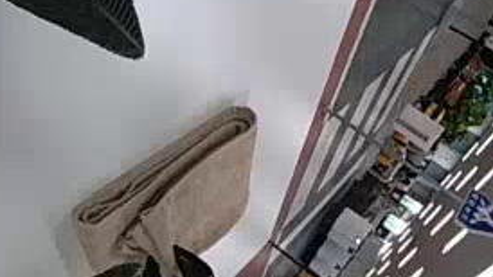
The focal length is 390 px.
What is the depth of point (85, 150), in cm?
29.6
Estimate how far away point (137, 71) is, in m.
0.291
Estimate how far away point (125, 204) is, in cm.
34.8
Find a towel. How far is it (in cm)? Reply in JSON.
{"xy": [175, 202], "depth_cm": 39.2}
